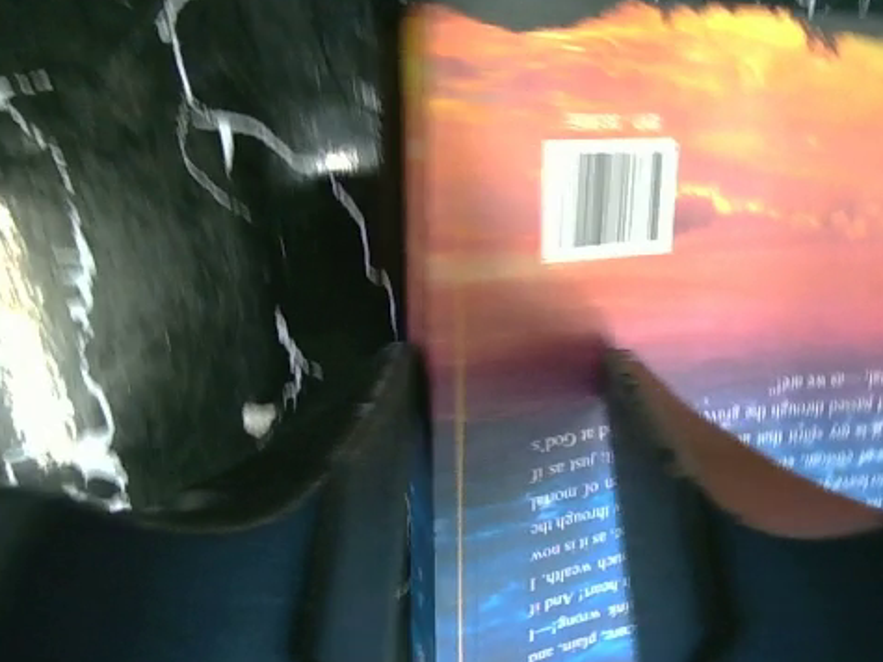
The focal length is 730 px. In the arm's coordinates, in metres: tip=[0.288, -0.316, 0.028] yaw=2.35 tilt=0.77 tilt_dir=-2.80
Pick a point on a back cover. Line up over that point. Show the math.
Back cover: at (783, 209)
Going straight down, the gripper lands at: (519, 370)
Offset right in the image: about 0.052 m
Offset up in the image: about 0.033 m
Image right, in the arm's axes = (cos(yaw), sin(yaw)) = (cos(2.35), sin(2.35)) = (-0.703, 0.711)
Image up, in the arm's axes = (-sin(yaw), cos(yaw)) = (-0.711, -0.703)
Move = offset right * image right + offset up * image up = 0.052 * (-0.703, 0.711) + 0.033 * (-0.711, -0.703) = (-0.060, 0.014) m
Target = tip + move = (0.288, -0.316) + (-0.060, 0.014) = (0.228, -0.302) m
Length of the move = sqrt((-0.060)^2 + 0.014^2) = 0.062 m
Already lined up (within 0.02 m)? 0.062 >= 0.02, so no
